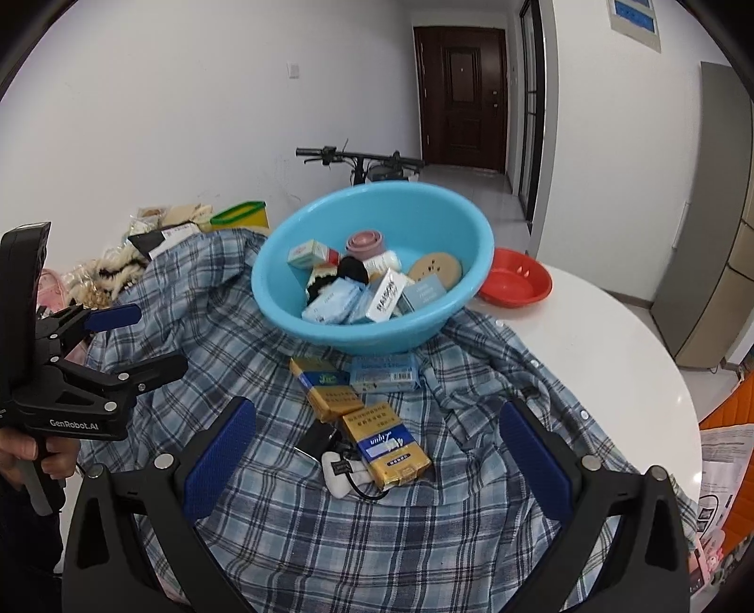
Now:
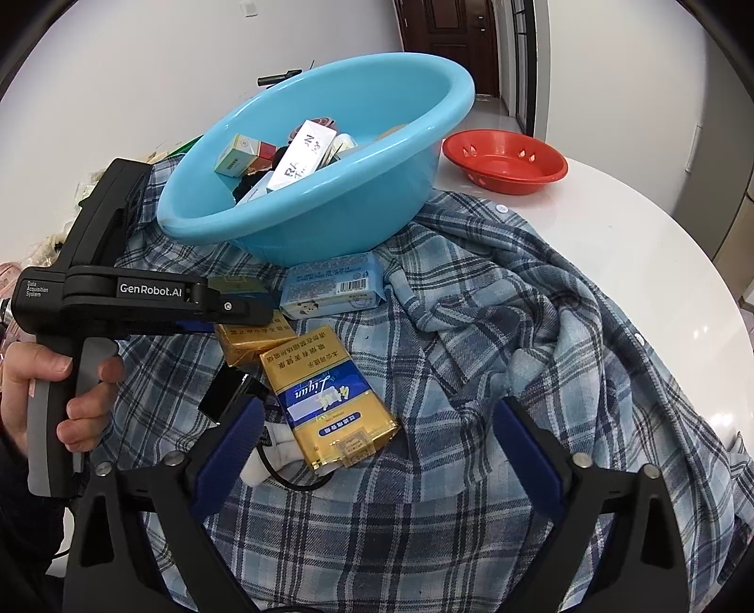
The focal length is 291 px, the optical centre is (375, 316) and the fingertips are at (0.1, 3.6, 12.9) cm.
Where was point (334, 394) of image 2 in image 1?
[395, 442]
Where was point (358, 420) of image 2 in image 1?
[409, 458]
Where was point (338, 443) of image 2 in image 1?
[398, 470]
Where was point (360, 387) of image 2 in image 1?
[409, 439]
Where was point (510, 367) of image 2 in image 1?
[495, 430]
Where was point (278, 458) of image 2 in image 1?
[356, 480]
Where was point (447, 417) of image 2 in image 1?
[459, 457]
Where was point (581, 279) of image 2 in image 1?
[542, 380]
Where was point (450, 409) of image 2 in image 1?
[461, 452]
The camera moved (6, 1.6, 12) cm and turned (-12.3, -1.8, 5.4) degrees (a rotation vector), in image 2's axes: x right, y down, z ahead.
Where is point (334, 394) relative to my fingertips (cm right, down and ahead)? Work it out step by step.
In image 1: (395, 442)
Lens distortion: small
With the camera's turn undone = (395, 442) rotated by (12.3, 1.8, -5.4) degrees = (411, 371)
Shift in x = 411 - 334 = 77 px
Pixels from centre = 411 - 375 = 36 px
Depth = (focal length * move right - pixels from centre * move ahead) / shift = (291 * 6 - 36 * 12) / 77 = (1746 - 432) / 77 = 1314 / 77 = 17.1 cm
Right of the camera = (x - centre x) * depth / focal length = (334 - 375) * 17.1 / 291 = -2.4 cm
Down from the camera = (y - centre y) * depth / focal length = (394 - 316) * 17.1 / 291 = 4.6 cm
Offset = (right, down, depth) - fingertips = (-2.4, 4.6, 17.1) - (0.1, 3.6, 12.9) = (-2.5, 1.0, 4.2) cm
Between the fingers? no
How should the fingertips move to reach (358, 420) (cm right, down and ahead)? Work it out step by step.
In image 1: (409, 458)
Lens distortion: too large to triangulate
Depth ≈ 15.3 cm
Right of the camera ≈ -0.9 cm
Down from the camera ≈ 5.8 cm
Offset = (right, down, depth) - fingertips = (-0.9, 5.8, 15.3) - (0.1, 3.6, 12.9) = (-1.0, 2.2, 2.4) cm
Between the fingers? no
